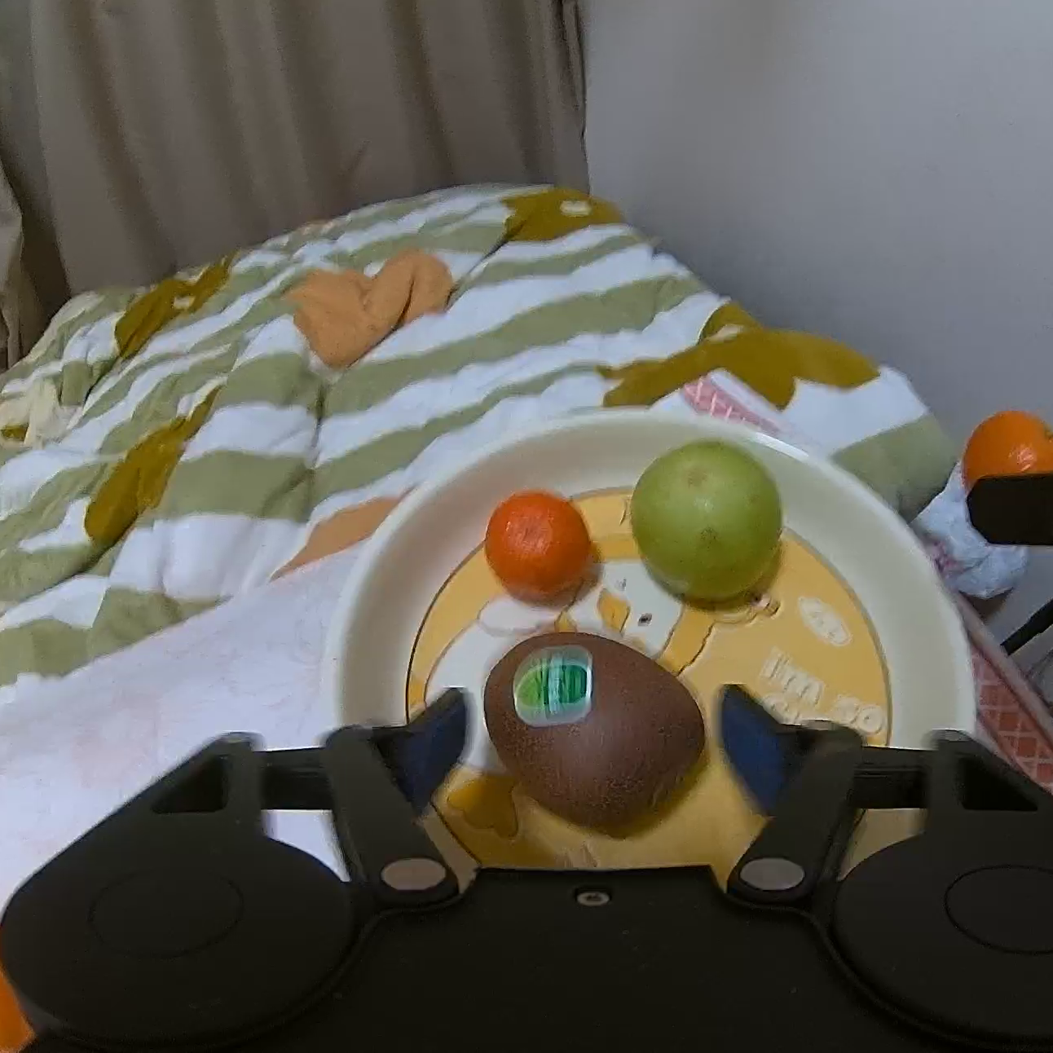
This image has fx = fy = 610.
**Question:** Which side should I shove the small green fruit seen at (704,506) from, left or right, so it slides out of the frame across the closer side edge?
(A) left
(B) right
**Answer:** (A) left

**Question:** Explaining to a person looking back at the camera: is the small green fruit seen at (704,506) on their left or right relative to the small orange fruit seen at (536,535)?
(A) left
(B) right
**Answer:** (A) left

